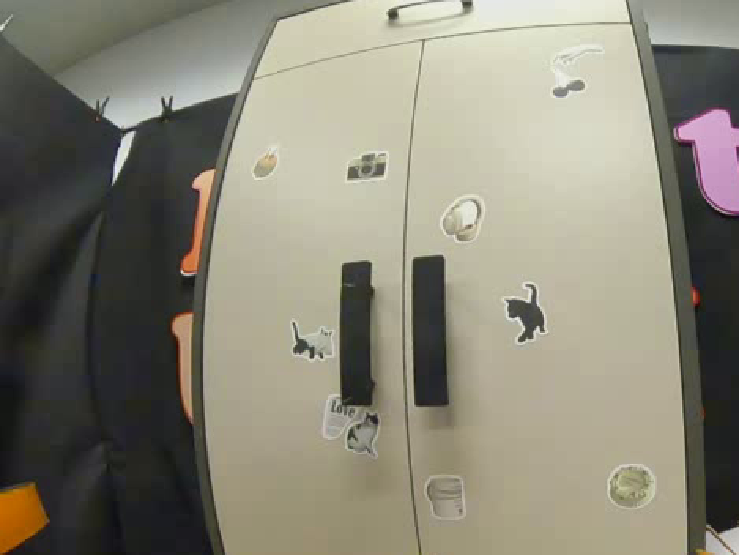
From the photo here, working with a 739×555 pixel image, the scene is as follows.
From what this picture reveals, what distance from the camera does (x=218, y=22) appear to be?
2010 millimetres

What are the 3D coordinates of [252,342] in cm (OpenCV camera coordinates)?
(-13.2, 7.6, 54.4)

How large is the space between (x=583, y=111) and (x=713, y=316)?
577mm

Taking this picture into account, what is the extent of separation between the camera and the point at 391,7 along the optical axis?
63.8 centimetres

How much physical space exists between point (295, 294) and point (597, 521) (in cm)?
39.2

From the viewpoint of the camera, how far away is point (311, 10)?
0.70 m

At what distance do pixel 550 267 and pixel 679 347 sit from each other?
0.15 meters

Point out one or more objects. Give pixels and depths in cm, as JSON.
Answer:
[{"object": "shoe cabinet", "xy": [492, 406], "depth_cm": 42.4}]

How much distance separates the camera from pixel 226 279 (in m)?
0.58

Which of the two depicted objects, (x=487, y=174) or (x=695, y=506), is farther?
(x=487, y=174)

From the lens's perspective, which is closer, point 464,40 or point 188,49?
point 464,40

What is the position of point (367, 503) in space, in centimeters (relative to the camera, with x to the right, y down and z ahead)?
(-1.6, 24.4, 45.0)

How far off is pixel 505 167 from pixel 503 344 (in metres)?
0.20

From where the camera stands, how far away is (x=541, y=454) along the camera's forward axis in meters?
0.40

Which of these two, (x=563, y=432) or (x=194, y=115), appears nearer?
(x=563, y=432)

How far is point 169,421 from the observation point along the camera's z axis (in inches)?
42.34

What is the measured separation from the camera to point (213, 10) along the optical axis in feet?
6.75

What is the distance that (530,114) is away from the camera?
1.610 feet
